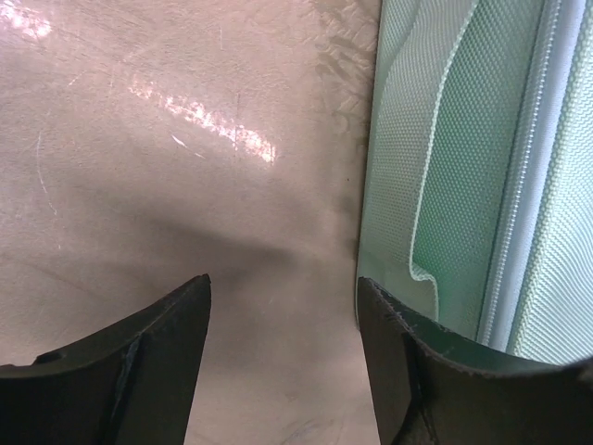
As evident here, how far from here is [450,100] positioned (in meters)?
0.131

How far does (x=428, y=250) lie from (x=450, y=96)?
0.060 m

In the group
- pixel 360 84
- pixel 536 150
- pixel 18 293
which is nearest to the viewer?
pixel 536 150

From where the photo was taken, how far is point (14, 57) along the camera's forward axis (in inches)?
4.43

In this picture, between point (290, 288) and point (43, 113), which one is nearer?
point (43, 113)

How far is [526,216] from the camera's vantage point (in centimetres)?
11.3

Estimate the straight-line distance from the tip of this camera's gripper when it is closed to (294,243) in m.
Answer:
0.037

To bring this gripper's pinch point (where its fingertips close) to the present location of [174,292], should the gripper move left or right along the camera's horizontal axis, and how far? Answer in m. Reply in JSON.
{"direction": "left", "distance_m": 0.036}

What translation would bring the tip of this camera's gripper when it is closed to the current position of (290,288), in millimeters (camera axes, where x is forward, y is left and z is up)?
(39, -2, -8)

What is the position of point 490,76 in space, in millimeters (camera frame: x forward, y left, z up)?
(118, -62, 49)

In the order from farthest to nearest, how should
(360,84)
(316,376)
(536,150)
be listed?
(316,376) > (360,84) > (536,150)

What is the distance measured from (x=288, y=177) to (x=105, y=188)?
77 mm

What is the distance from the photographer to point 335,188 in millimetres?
186

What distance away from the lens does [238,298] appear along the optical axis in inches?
6.85

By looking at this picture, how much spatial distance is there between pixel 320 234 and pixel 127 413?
0.126 m

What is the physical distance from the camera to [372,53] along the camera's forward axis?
176 mm

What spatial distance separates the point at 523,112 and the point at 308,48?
93 millimetres

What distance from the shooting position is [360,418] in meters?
0.244

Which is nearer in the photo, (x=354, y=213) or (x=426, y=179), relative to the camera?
(x=426, y=179)

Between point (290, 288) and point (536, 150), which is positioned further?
point (290, 288)

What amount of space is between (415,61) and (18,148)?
0.143 m

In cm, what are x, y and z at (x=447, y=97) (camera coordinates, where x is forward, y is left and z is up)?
(13.1, -5.3, 4.7)

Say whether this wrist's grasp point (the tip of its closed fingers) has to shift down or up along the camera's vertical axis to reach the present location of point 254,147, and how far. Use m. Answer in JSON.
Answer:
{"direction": "up", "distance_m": 0.058}

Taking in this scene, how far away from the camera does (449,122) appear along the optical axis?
132 millimetres

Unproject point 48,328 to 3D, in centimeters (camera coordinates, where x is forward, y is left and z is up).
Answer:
(13.6, 9.7, -3.9)

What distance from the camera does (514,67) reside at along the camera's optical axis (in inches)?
4.37
